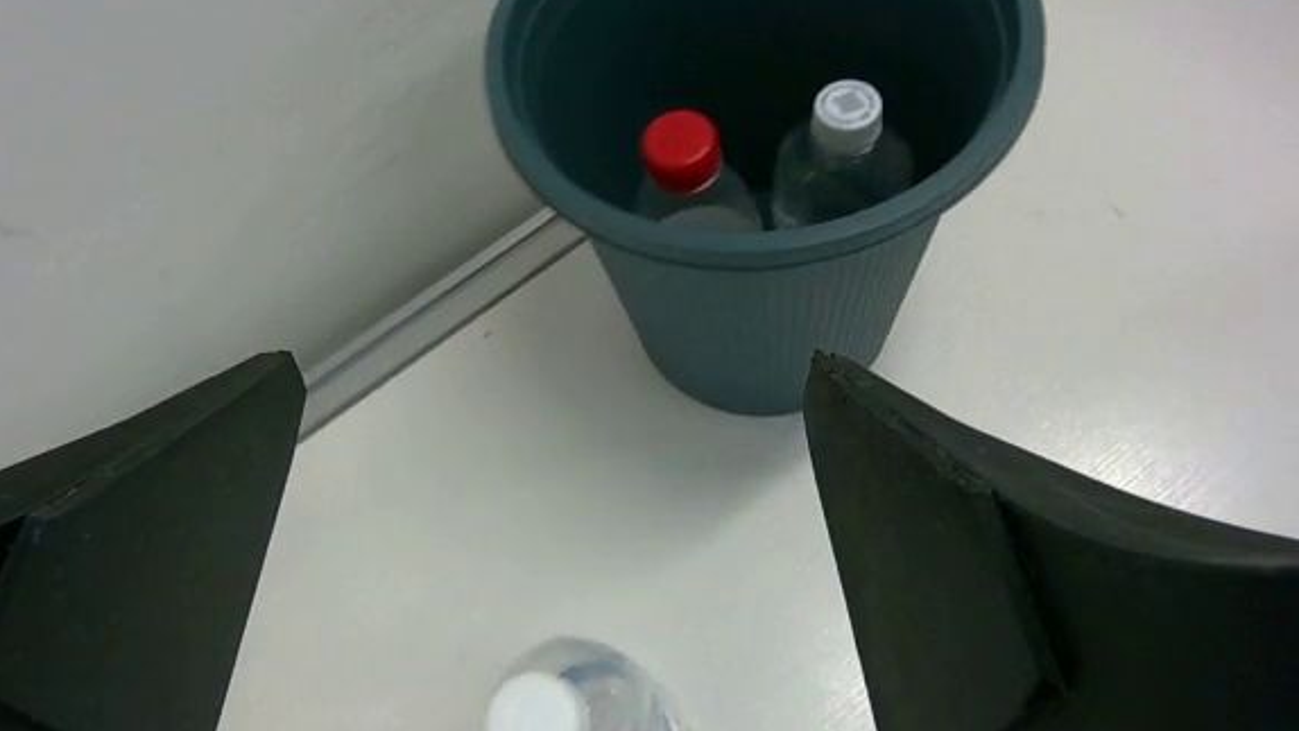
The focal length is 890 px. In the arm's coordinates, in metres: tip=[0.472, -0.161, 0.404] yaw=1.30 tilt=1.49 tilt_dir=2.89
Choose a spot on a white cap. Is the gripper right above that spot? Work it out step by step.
White cap: pixel (842, 127)
Where the gripper would land: (726, 721)
Gap right in the image ≈ 0.089 m
Gap up in the image ≈ 0.204 m
Image right, in the arm's axes = (cos(yaw), sin(yaw)) = (cos(1.30), sin(1.30)) = (0.267, 0.964)
Image up, in the arm's axes = (-sin(yaw), cos(yaw)) = (-0.964, 0.267)
Move = gap right × image right + gap up × image up = 0.089 × (0.267, 0.964) + 0.204 × (-0.964, 0.267) = (-0.173, 0.140) m
New position = tip + move = (0.472, -0.161) + (-0.173, 0.140) = (0.299, -0.021) m
Length of the move = √((-0.173)² + 0.140²) = 0.223 m
Lined up (within 0.02 m)? 0.223 ≥ 0.02, so no
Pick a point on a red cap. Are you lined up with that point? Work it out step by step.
Red cap: pixel (682, 150)
Where the gripper would land: (726, 721)
Gap right in the image ≈ 0.019 m (measured parallel to the ground, though from here the point appears left of the landing spot)
Gap up in the image ≈ 0.179 m
Image right, in the arm's axes = (cos(yaw), sin(yaw)) = (cos(1.30), sin(1.30)) = (0.267, 0.964)
Image up, in the arm's axes = (-sin(yaw), cos(yaw)) = (-0.964, 0.267)
Move = gap right × image right + gap up × image up = 0.019 × (0.267, 0.964) + 0.179 × (-0.964, 0.267) = (-0.167, 0.066) m
New position = tip + move = (0.472, -0.161) + (-0.167, 0.066) = (0.305, -0.095) m
Length of the move = √((-0.167)² + 0.066²) = 0.180 m
Lined up (within 0.02 m)? 0.180 ≥ 0.02, so no
